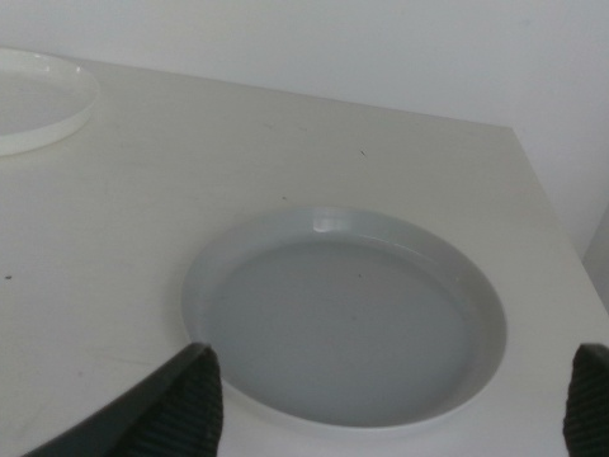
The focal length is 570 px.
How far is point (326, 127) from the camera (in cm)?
56.2
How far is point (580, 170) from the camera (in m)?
0.681
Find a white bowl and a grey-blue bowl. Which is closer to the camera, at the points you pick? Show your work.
White bowl: at (19, 98), depth ≈ 50.4 cm
Grey-blue bowl: at (347, 315), depth ≈ 34.2 cm
Compare the depths: 34.2 < 50.4
Answer: grey-blue bowl
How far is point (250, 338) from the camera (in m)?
0.316
